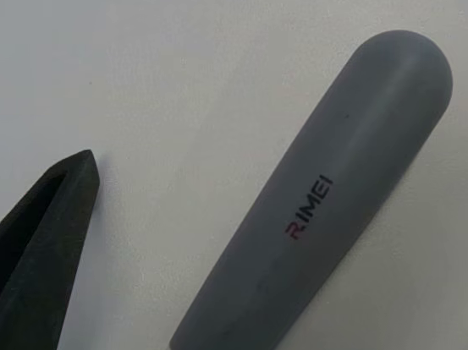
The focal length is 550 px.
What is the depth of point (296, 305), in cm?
11.9
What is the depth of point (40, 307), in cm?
8.8
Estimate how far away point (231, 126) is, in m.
0.139
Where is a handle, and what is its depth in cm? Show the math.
Location: (379, 111)
Edges: (269, 178), (357, 237)
Size in the image = √((357 − 269)² + (237 − 178)²) = 106 px
Actual size ≈ 2.3 cm
Depth = focal length × actual size ÷ size in the image = 550 × 2.3 ÷ 106 = 11.9 cm
